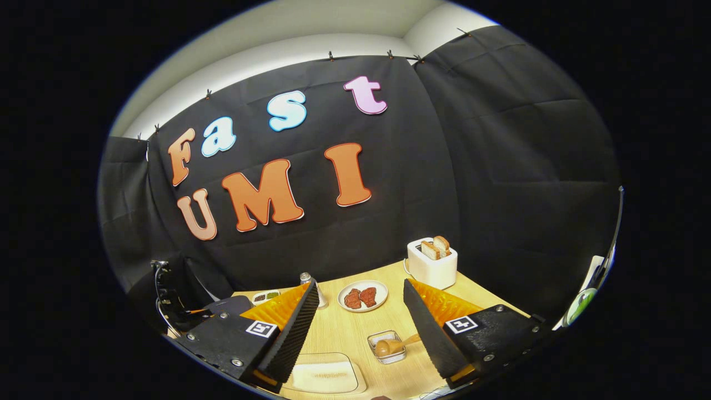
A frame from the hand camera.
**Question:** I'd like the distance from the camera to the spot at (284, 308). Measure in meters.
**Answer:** 0.092 meters

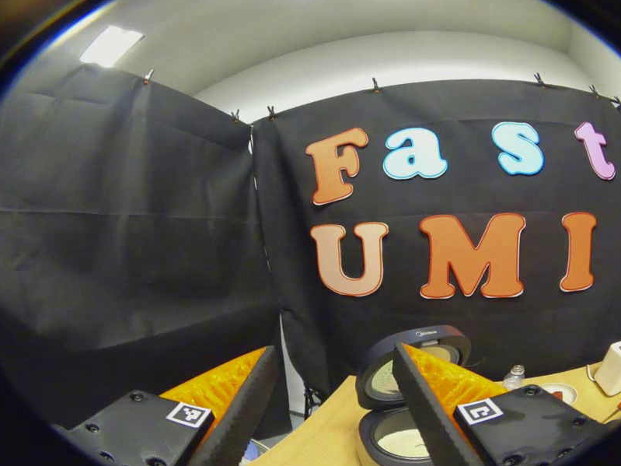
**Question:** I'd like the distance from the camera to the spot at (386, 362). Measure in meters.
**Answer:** 0.344 meters

